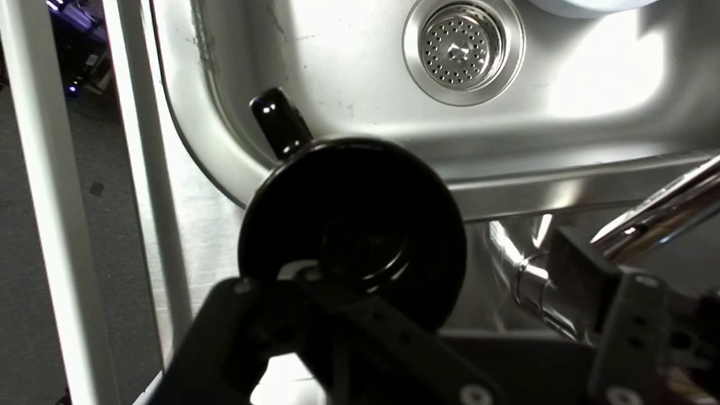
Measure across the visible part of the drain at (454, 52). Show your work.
Physical size ≈ 12.1 cm
Edge pixels: (404, 52), (523, 52)
Apparent size = 523 - 404 = 119 px
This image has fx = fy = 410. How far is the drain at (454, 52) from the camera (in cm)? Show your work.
Depth = focal length · physical size / apparent size = 410 · 12.1 / 119 = 41.7 cm
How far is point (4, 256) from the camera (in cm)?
114.2
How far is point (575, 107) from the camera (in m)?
0.42
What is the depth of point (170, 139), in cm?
30.9
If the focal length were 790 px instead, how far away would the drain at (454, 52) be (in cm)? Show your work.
Depth = focal length · physical size / apparent size = 790 · 12.1 / 119 = 80.3 cm
